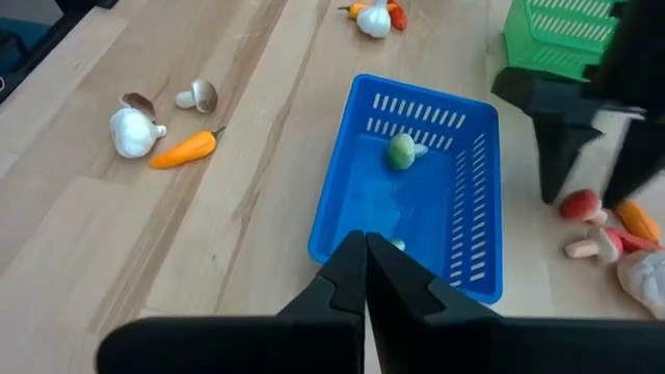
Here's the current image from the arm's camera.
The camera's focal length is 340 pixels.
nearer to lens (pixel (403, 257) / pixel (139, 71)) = Pixel (403, 257).
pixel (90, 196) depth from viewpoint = 251 mm.
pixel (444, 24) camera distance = 396 mm.
